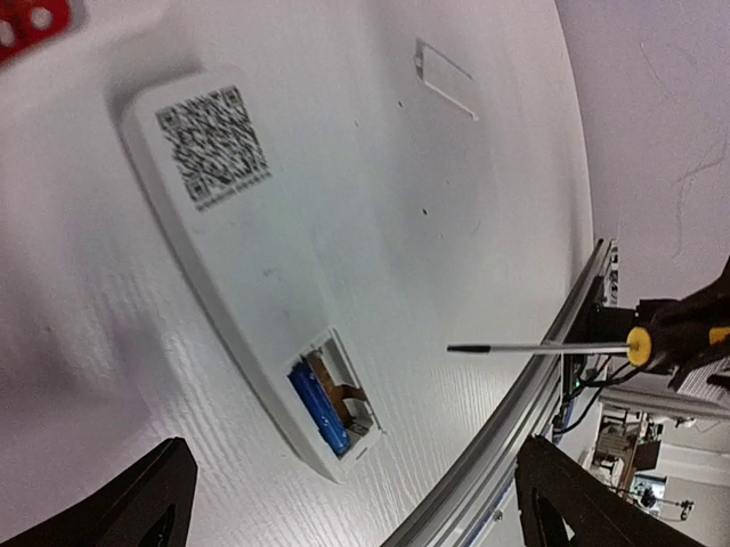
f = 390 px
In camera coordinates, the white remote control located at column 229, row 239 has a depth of 99 mm.
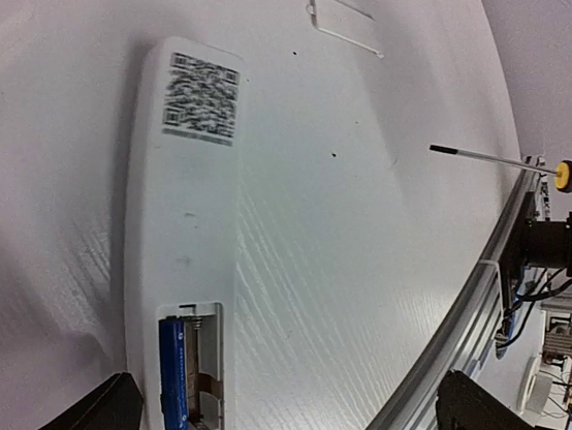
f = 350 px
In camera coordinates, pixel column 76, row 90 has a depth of 100 mm.
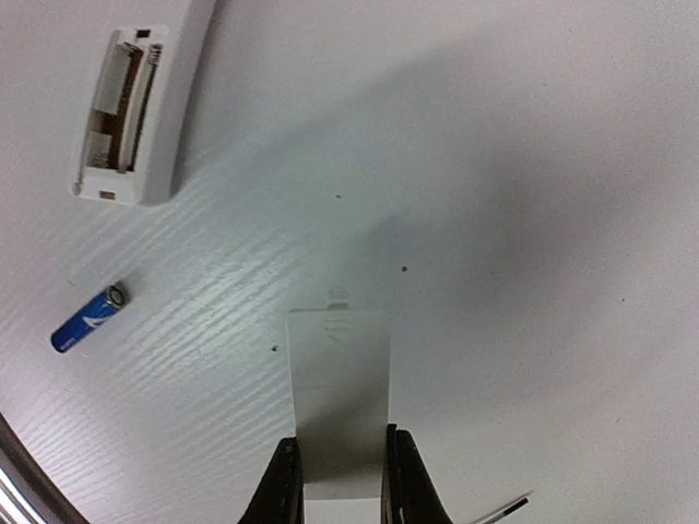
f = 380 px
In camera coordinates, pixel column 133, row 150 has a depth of 115 mm.
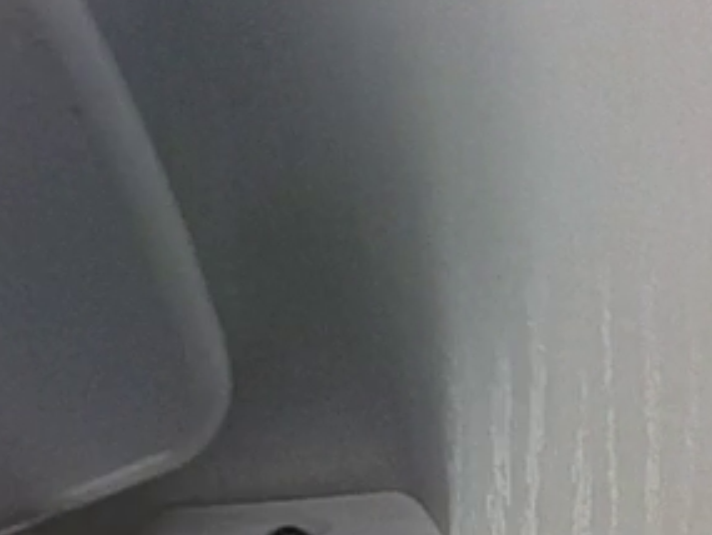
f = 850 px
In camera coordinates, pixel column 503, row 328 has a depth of 103 mm.
